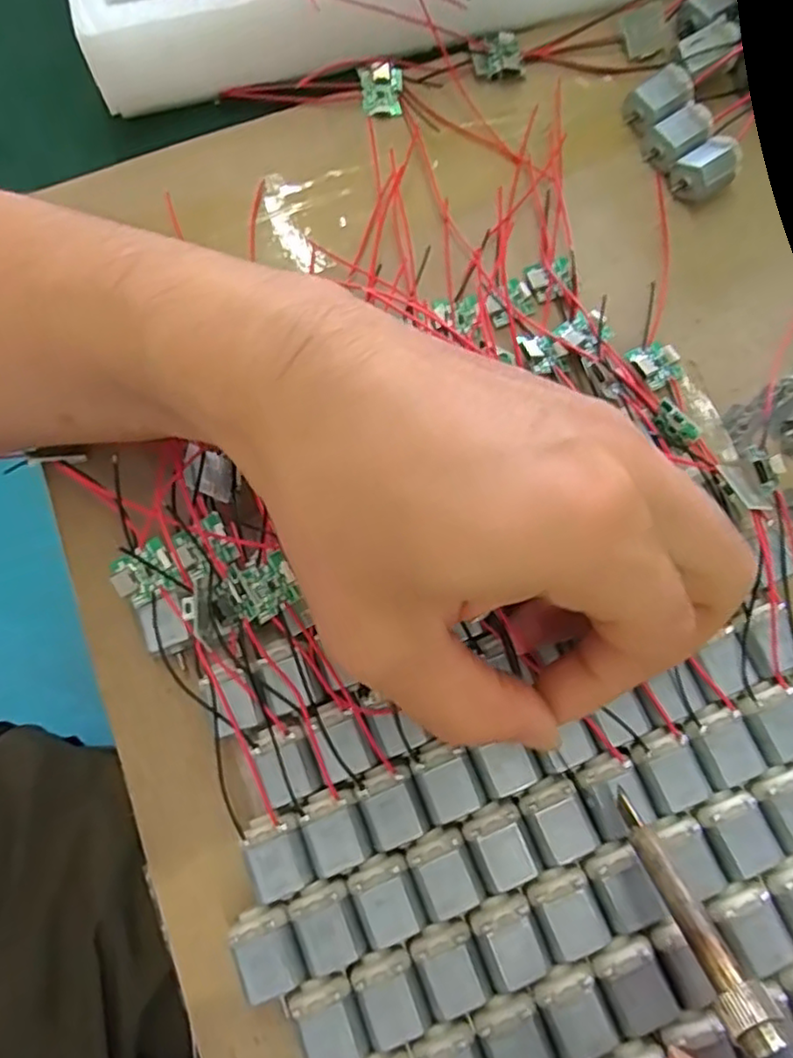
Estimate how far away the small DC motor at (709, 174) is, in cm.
27.0
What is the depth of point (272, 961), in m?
0.196
